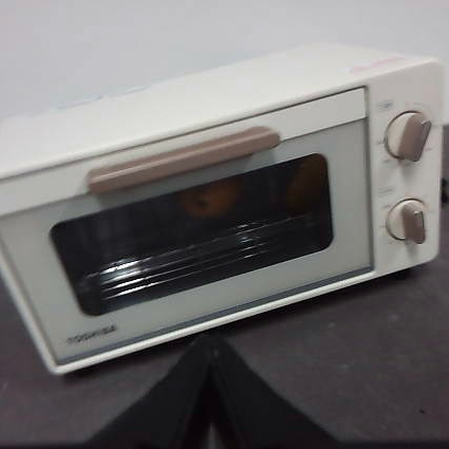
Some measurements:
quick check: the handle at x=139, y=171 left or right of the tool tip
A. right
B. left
B
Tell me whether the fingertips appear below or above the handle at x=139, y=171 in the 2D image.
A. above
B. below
B
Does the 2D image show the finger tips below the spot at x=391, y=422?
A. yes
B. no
B
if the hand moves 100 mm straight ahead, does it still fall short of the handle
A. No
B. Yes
B
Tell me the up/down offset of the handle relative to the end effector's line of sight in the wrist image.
10 mm up
